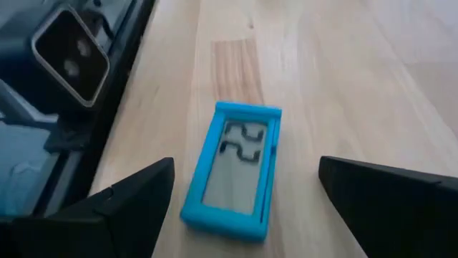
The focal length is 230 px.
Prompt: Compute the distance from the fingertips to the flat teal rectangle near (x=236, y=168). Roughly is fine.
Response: 7 millimeters

